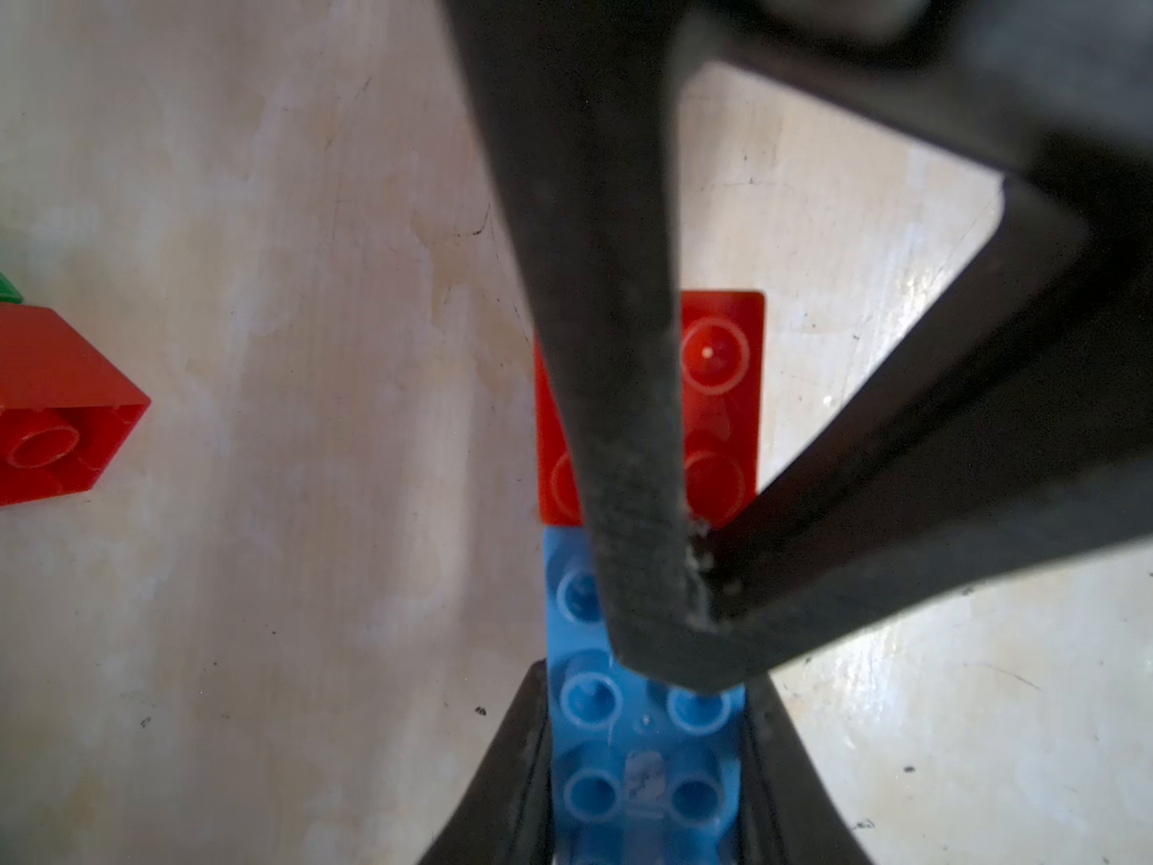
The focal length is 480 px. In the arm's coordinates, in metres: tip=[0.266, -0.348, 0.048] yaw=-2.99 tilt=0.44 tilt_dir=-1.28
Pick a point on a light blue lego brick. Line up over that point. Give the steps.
Light blue lego brick: pixel (645, 750)
Going straight down, the gripper lands at: (635, 688)
Offset right in the image ≈ 0.002 m
Offset up in the image ≈ 0.003 m
Image right, in the arm's axes = (cos(yaw), sin(yaw)) = (cos(-2.99), sin(-2.99)) = (-0.989, -0.151)
Image up, in the arm's axes = (-sin(yaw), cos(yaw)) = (0.151, -0.989)
Move = offset right · image right + offset up · image up = 0.002 · (-0.989, -0.151) + 0.003 · (0.151, -0.989) = (-0.002, -0.003) m
New position = tip + move = (0.266, -0.348) + (-0.002, -0.003) = (0.264, -0.351) m
Length of the move = √((-0.002)² + (-0.003)²) = 0.004 m
Lined up to begin with (within 0.02 m)? 0.004 < 0.02, so yes
